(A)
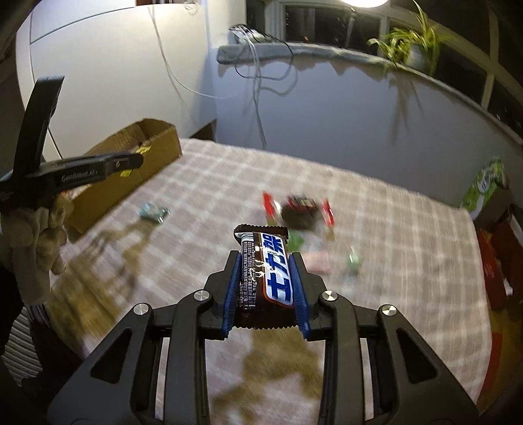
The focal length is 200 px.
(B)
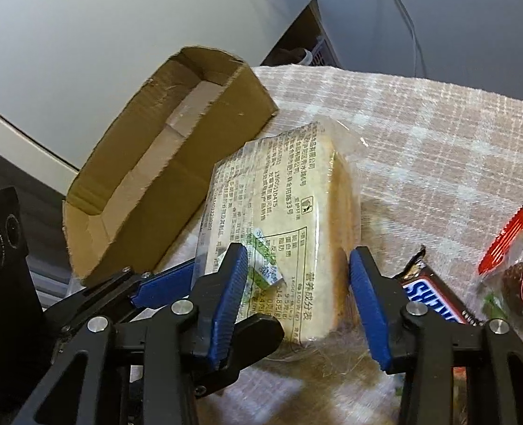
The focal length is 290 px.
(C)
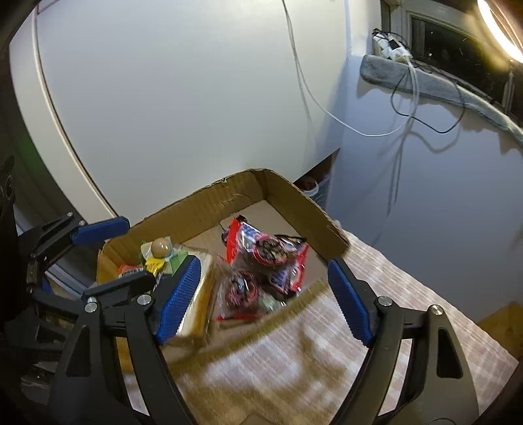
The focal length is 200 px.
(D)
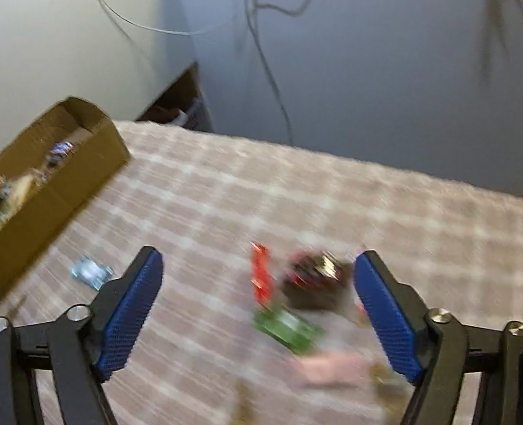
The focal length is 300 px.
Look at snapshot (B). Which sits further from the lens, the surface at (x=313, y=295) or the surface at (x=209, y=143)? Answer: the surface at (x=209, y=143)
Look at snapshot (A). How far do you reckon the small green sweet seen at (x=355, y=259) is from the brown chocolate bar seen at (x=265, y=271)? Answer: 14.1 cm
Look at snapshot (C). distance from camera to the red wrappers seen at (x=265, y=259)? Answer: 17.6 cm
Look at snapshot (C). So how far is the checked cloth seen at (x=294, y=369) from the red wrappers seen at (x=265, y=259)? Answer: 12.0 cm
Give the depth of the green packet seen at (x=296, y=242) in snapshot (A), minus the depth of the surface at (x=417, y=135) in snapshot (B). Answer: 4.1 cm
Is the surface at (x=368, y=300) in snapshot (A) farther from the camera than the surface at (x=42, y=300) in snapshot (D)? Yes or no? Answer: no
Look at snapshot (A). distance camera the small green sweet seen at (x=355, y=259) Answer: 20.0 cm
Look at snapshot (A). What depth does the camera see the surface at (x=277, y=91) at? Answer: 62.9 cm
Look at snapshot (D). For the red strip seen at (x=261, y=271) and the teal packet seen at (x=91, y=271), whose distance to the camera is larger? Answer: the teal packet
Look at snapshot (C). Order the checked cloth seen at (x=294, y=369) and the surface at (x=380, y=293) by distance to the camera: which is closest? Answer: the checked cloth seen at (x=294, y=369)
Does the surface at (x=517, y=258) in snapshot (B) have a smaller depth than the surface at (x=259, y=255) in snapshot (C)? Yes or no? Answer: yes
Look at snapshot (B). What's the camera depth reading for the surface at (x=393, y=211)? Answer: 17.6 cm
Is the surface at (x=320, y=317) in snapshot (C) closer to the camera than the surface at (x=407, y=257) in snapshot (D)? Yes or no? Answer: yes
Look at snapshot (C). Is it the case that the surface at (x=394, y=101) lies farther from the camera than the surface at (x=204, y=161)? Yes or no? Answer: yes
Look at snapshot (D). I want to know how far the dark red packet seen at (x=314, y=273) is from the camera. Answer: 19.4 cm
